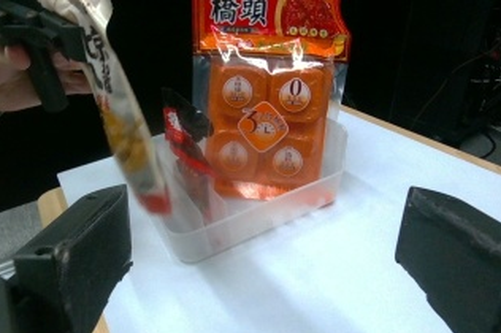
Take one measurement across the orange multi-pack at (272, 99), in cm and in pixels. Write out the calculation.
Actual span: about 17.8 cm
Opposite edges: (194, 99), (340, 99)
Span in pixels = 340 - 194 = 146 px
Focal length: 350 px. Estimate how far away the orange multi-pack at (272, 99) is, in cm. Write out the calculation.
Depth = focal length * actual span / span in pixels = 350 * 17.8 / 146 = 42.7 cm
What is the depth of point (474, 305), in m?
0.07
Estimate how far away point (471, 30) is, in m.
1.31
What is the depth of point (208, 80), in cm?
42.2
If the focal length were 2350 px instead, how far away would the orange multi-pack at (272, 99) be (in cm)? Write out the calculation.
Depth = focal length * actual span / span in pixels = 2350 * 17.8 / 146 = 286.5 cm
